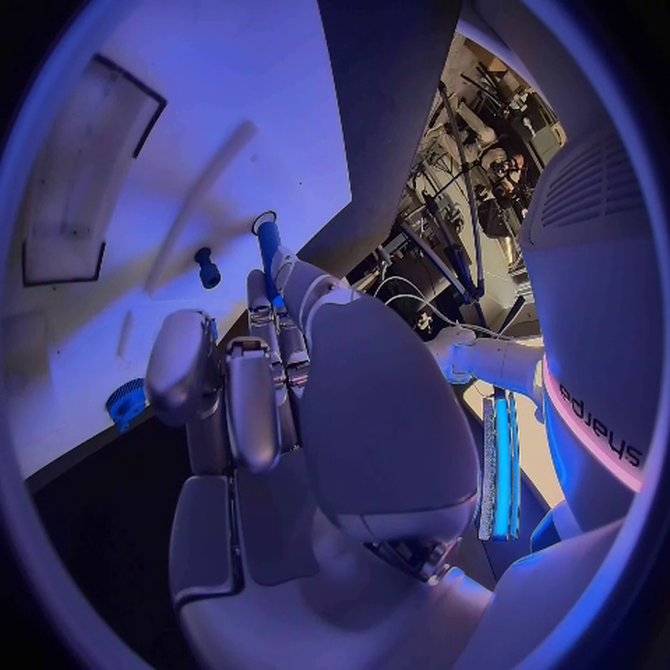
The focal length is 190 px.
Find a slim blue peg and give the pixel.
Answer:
(268,254)

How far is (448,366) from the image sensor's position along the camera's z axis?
1.345 ft

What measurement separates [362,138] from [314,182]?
2.21 inches

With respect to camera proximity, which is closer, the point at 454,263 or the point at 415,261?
the point at 454,263

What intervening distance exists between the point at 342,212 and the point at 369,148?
0.089 meters

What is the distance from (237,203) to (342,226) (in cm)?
20.4

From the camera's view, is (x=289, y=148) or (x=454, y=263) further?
(x=454, y=263)

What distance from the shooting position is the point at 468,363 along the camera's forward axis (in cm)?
38.9

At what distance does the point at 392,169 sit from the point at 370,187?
4.1cm

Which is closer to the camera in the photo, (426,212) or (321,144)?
(321,144)

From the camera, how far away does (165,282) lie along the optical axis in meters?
0.099

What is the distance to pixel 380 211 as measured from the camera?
333mm

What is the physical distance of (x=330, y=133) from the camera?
106 mm

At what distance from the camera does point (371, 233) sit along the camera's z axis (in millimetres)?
428

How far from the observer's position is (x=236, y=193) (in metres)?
0.094

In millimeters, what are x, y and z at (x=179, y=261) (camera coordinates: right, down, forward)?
(-99, -38, 97)

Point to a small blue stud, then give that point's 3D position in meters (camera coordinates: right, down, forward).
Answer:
(207, 267), at (-0.080, -0.035, 0.105)

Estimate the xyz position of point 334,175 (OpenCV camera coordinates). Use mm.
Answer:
(4, -120, 152)

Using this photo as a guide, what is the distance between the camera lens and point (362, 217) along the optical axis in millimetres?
295
